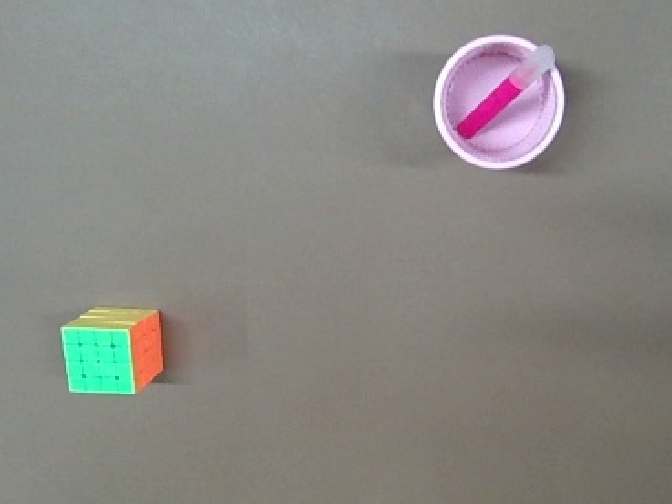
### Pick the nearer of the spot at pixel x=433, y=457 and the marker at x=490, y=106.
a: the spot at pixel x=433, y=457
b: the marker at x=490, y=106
b

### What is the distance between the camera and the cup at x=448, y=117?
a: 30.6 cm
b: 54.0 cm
b

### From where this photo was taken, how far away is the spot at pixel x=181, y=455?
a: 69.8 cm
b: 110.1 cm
a

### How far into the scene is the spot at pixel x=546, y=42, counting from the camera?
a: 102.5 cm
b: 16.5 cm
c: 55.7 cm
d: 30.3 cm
c

